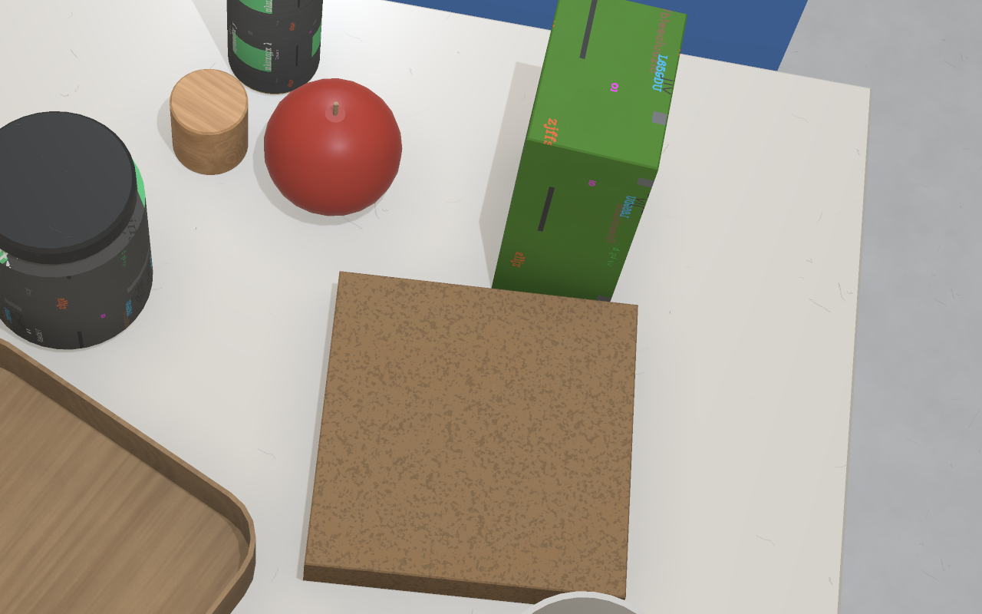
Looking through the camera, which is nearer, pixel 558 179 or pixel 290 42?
pixel 558 179

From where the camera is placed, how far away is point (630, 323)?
3.477 feet

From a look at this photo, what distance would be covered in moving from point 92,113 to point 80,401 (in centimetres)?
19.3

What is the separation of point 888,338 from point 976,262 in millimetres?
137

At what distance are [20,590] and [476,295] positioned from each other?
0.925 ft

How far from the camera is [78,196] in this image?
964 millimetres

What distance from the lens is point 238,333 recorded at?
1061 millimetres

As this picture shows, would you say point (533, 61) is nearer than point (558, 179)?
No

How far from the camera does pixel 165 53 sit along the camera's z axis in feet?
3.724

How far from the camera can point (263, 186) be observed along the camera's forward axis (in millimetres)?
1103

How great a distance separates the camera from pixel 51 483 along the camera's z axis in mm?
1009

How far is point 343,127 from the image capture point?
104.5 centimetres

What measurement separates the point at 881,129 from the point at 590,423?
1157 millimetres

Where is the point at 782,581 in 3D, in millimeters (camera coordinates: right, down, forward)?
(154, 144, 1032)

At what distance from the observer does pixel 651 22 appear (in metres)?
0.984

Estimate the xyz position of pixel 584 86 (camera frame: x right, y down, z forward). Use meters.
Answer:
(0.046, -0.108, 0.963)

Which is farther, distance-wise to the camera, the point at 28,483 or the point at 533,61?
the point at 533,61
